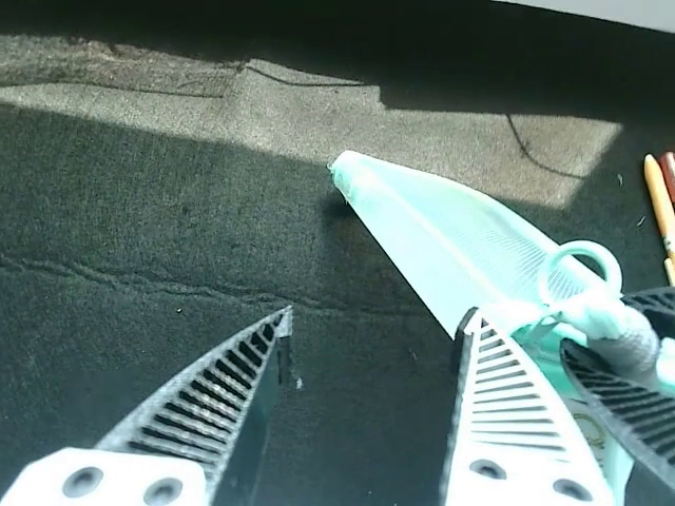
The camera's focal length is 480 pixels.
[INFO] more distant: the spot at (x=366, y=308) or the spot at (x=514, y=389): The spot at (x=366, y=308).
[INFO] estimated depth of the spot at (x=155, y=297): 33.5 cm.
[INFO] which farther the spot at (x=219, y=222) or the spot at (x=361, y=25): The spot at (x=361, y=25).
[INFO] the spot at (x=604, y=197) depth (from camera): 35.5 cm.
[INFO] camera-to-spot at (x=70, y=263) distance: 34.6 cm.
